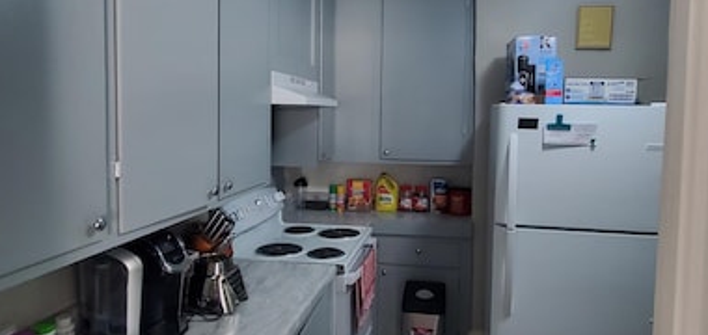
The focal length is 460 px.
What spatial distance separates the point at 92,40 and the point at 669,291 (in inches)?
42.0

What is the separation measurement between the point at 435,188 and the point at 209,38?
74.9 inches

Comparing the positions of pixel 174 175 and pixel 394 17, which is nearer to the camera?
pixel 174 175

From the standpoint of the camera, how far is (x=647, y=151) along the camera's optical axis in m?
1.88

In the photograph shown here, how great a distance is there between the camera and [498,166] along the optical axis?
2085 millimetres

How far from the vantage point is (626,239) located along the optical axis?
1.93 metres

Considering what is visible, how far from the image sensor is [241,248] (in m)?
2.11

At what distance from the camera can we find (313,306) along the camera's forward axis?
1.72 meters

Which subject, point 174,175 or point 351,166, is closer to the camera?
point 174,175

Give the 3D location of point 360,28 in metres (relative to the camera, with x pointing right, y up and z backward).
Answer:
(0.05, 0.89, -2.88)

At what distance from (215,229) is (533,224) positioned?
1328mm

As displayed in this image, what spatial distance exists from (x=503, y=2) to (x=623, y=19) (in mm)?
664

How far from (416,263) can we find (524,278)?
845 mm

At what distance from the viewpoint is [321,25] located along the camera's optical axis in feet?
8.62

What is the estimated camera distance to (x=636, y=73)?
98.8 inches

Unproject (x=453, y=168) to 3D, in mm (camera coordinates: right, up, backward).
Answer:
(662, 0, -3002)

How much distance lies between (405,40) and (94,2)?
2.09 meters

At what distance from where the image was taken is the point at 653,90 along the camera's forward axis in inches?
97.6

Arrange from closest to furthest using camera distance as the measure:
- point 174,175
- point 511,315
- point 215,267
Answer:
point 174,175, point 215,267, point 511,315

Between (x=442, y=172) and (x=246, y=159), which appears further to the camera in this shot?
(x=442, y=172)

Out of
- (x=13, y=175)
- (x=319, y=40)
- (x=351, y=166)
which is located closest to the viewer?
(x=13, y=175)

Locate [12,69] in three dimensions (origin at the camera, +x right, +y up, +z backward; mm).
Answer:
(-577, 168, -796)

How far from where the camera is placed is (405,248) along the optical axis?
109 inches
